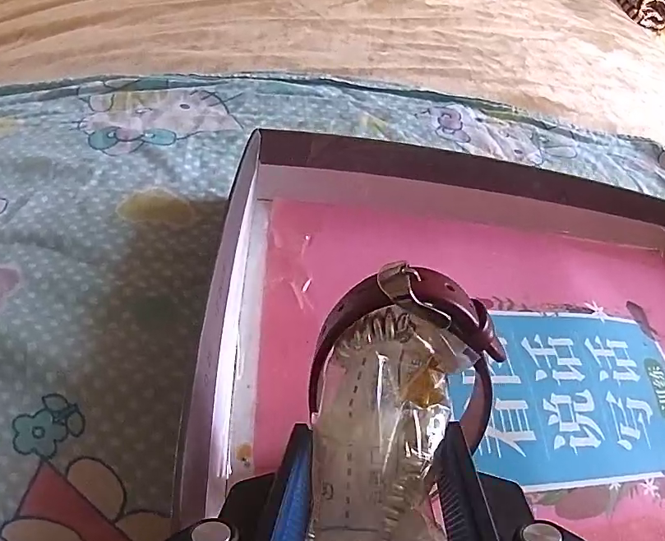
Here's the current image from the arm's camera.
How far is the point at (404, 186) from where the picture was taken?
A: 12.4 cm
B: 6.4 cm
C: 46.5 cm
D: 24.0 cm
D
What's the z-distance of the point at (588, 136) from the camera?
A: 36.2 cm
B: 167.9 cm
C: 77.9 cm
A
Who's farther from the camera here, the point at (578, 302) or the point at (16, 395)?
A: the point at (578, 302)
B: the point at (16, 395)
A
Estimate how far from the lens the point at (381, 501) is.
A: 10.4 cm
B: 6.7 cm
A
What's the z-distance of the point at (266, 60) from the camera?
A: 20.0 cm
B: 35.8 cm
B
If I drew a straight line from the point at (108, 284) to the point at (266, 60), how long would it be?
A: 49.0 cm
B: 11.5 cm
C: 23.8 cm
C
How much distance separates the camera from the point at (108, 284)?
A: 18.9 cm
B: 34.3 cm
A
